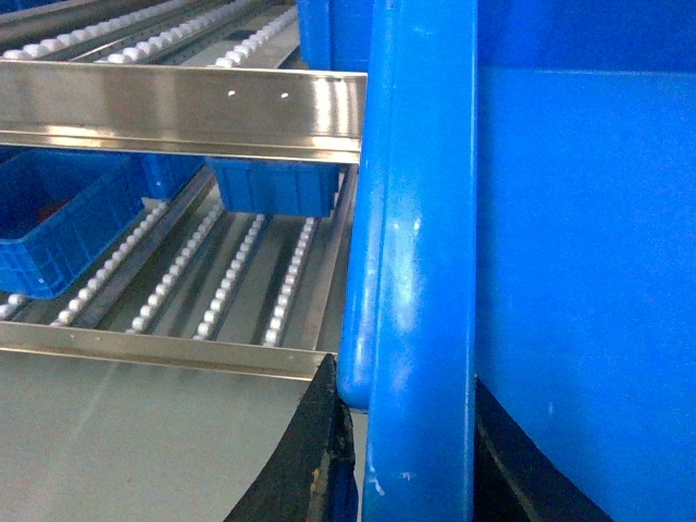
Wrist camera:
(1) Measure how far the surface at (595, 459) and the surface at (522, 161) are from each other.
Solution: 0.158 metres.
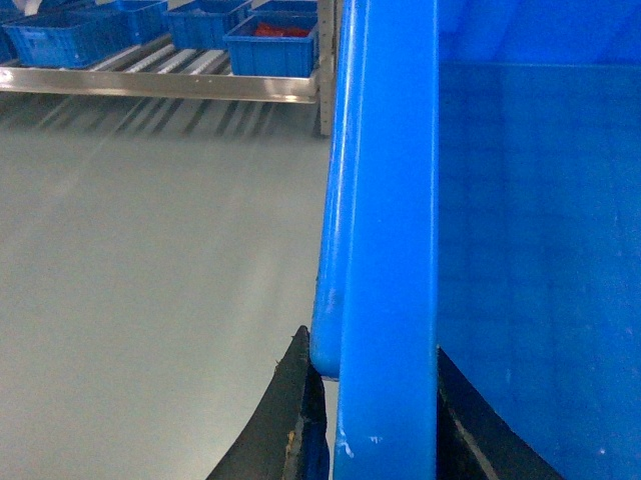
(2) Measure how far the surface at (494, 117) and the surface at (489, 374) are from each other.
Solution: 0.158 metres.
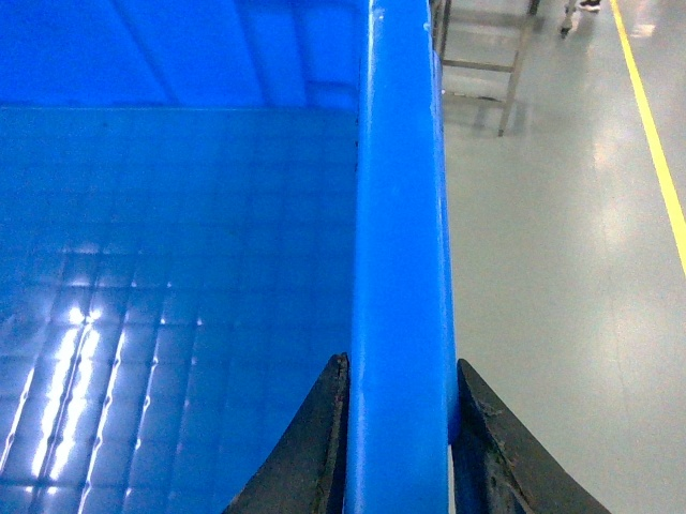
(3) Measure how far the surface at (179, 433) and the surface at (115, 45) are from each other.
Solution: 0.220 metres.
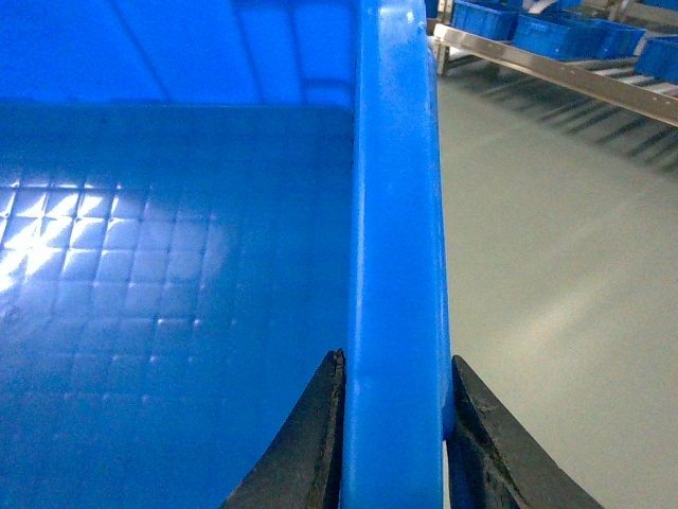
(4) Measure how far the surface at (225, 468) and the surface at (308, 137) are from each other.
Solution: 0.191 metres.
